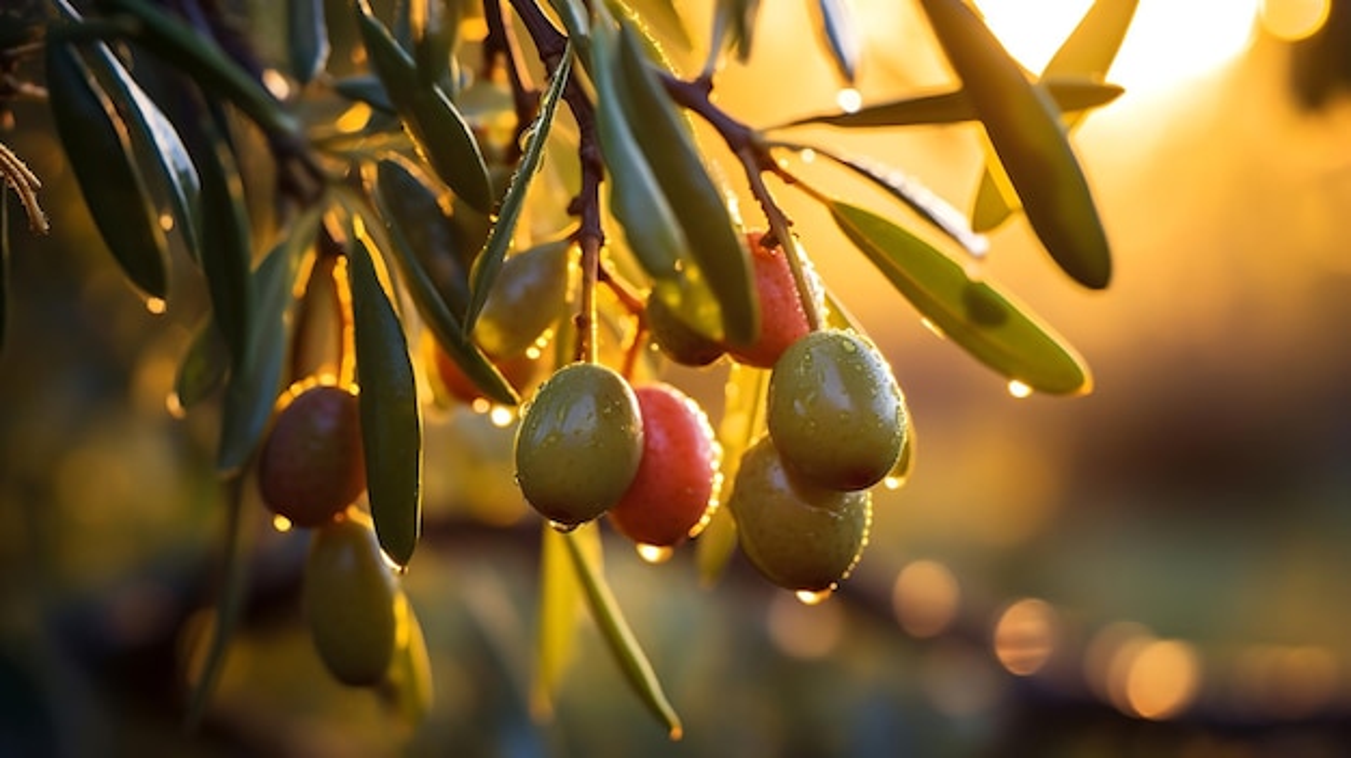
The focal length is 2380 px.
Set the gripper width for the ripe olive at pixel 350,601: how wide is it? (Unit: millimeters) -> about 15 mm
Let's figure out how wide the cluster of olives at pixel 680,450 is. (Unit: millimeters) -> about 49 mm
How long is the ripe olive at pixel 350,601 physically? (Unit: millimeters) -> about 25 mm
